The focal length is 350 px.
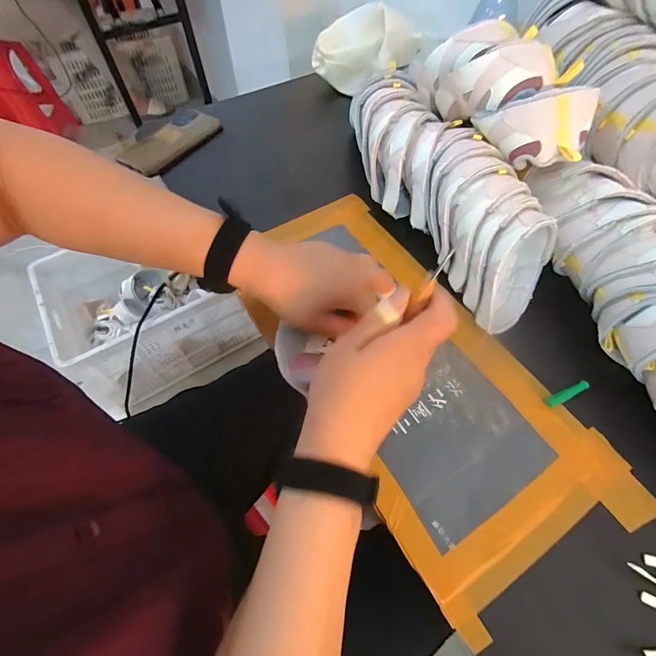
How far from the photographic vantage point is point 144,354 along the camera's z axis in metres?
0.98

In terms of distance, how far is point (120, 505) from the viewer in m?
0.22

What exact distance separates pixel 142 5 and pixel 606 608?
271.4cm

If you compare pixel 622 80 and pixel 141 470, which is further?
pixel 622 80

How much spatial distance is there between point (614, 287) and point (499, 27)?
30.1 cm

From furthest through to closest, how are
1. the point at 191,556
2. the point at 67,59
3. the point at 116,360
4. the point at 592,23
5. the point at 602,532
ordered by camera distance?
1. the point at 67,59
2. the point at 116,360
3. the point at 592,23
4. the point at 602,532
5. the point at 191,556

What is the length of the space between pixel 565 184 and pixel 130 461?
19.17 inches

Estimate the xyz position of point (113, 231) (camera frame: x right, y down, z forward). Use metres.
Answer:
(-0.166, -0.075, 0.272)

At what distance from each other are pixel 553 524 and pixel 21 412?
390 mm

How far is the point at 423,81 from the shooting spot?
43.4 cm

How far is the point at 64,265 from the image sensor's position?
1092mm

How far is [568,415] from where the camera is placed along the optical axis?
0.34 meters

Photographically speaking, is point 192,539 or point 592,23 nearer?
point 192,539

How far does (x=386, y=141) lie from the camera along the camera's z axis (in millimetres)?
435

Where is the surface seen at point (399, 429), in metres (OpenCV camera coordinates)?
(0.067, 0.095, 0.328)

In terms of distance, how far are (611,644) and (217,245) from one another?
1.408 feet

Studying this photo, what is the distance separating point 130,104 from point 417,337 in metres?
2.29

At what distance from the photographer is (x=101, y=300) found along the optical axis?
1.16 meters

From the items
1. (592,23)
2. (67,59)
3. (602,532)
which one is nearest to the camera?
(602,532)

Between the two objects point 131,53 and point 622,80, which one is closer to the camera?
point 622,80

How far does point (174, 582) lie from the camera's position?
0.729 feet

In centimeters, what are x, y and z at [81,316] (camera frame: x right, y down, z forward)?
(-80.8, -3.7, 115.2)

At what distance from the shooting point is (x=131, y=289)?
3.545 ft
